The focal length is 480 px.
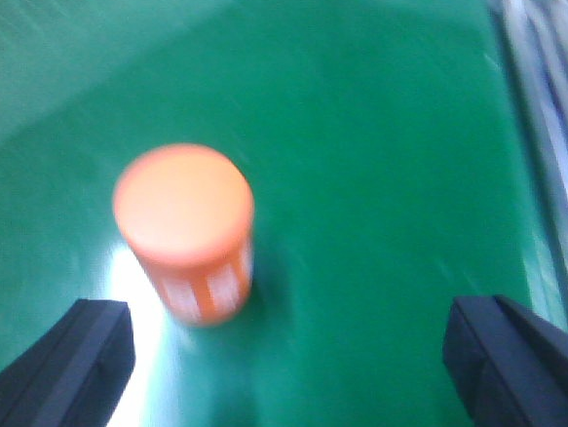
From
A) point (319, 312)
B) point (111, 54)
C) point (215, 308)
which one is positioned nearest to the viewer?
point (215, 308)

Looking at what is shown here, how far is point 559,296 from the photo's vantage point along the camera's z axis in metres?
0.250

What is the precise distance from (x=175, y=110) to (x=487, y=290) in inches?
7.90

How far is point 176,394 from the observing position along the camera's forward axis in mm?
215

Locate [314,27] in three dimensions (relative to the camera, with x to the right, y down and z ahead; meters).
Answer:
(0.021, -0.128, 0.330)

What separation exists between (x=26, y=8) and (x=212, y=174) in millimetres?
237

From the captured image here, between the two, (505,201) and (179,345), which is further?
(505,201)

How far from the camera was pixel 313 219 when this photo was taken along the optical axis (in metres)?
0.259

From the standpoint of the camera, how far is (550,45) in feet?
1.108

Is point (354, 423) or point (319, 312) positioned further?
point (319, 312)

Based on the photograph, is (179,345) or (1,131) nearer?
(179,345)

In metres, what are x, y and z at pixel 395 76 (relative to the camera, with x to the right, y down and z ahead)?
(0.073, -0.090, 0.314)

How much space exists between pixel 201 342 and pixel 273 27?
21.5 cm

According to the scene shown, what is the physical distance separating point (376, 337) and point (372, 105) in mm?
145

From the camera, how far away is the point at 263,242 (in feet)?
0.823

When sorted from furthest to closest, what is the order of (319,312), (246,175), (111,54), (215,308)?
(111,54) → (246,175) → (319,312) → (215,308)

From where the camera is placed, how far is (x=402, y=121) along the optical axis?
296 mm

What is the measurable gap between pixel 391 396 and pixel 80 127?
21.9 cm

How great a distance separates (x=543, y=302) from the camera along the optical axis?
9.76 inches

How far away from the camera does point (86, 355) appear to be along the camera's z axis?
0.302ft

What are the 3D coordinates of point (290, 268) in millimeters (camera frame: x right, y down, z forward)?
(3, 28, 245)

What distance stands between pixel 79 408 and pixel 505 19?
37.2cm

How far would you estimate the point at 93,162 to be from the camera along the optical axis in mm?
268
